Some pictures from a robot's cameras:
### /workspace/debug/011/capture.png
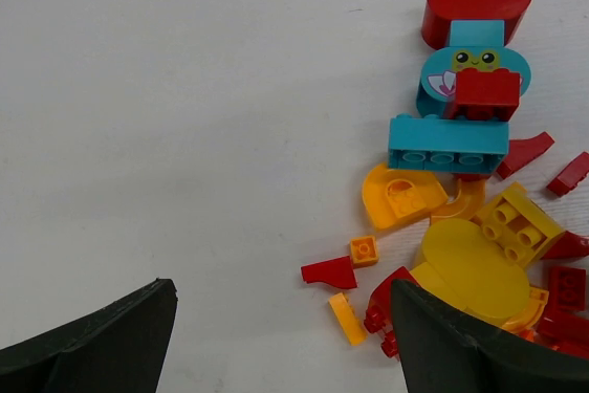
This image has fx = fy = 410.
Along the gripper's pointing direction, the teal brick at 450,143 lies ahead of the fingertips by 10.0 cm.
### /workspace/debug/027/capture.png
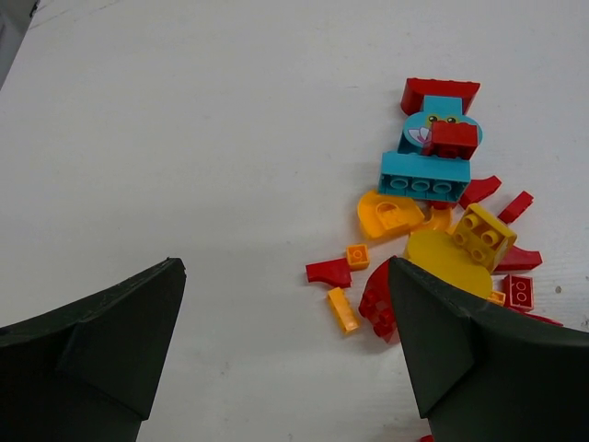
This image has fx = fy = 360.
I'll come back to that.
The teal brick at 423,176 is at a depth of 25.7 cm.
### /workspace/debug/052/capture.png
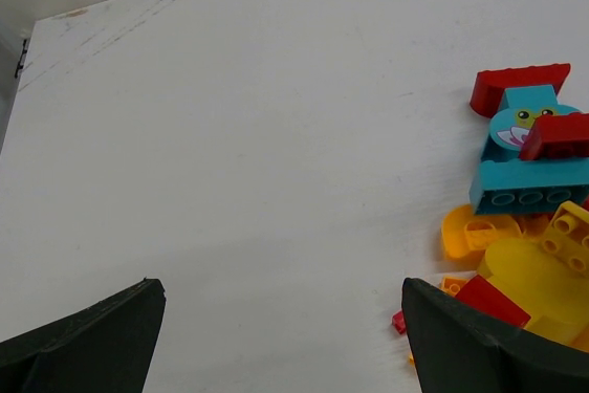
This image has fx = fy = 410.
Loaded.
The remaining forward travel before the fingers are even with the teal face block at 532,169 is 10.4 cm.
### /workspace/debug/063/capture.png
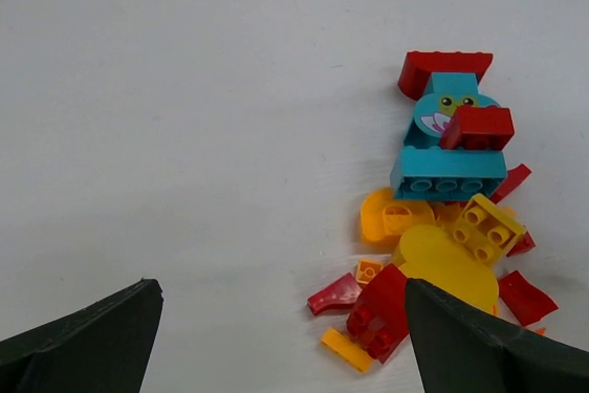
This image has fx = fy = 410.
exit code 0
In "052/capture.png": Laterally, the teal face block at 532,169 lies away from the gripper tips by 14.7 cm right.
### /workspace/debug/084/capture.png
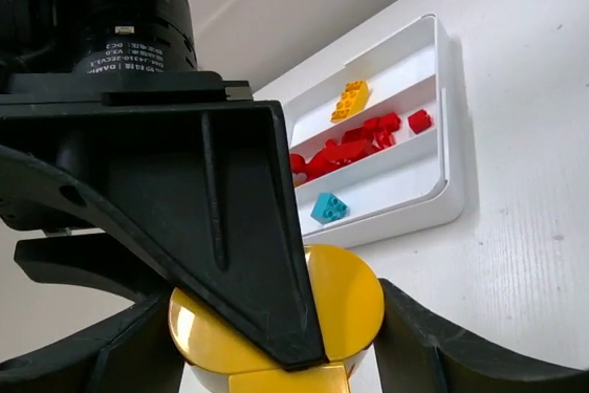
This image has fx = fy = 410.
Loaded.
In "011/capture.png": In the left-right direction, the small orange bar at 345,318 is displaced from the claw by 3.6 cm right.
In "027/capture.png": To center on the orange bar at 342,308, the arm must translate right.
